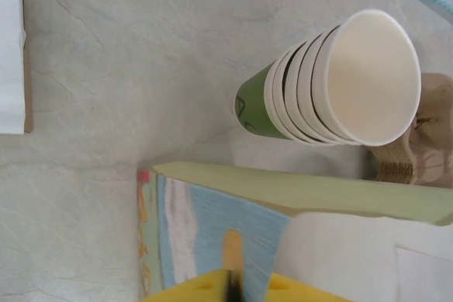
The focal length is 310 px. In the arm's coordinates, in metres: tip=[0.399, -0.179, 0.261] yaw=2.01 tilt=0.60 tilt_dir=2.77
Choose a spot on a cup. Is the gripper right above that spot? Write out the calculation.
Cup: pixel (367, 74)
Where the gripper would land: (240, 285)
Gap right in the picture ≈ 0.147 m
Gap up in the picture ≈ 0.098 m
Picture right, in the arm's axes = (cos(yaw), sin(yaw)) = (cos(2.01), sin(2.01)) = (-0.425, 0.905)
Picture up, in the arm's axes = (-sin(yaw), cos(yaw)) = (-0.905, -0.425)
Move = gap right × picture right + gap up × picture up = 0.147 × (-0.425, 0.905) + 0.098 × (-0.905, -0.425) = (-0.151, 0.091) m
Goal = tip + move = (0.399, -0.179) + (-0.151, 0.091) = (0.248, -0.088) m
Distance to move = √((-0.151)² + 0.091²) = 0.176 m
Lined up (within 0.02 m)? 0.176 ≥ 0.02, so no
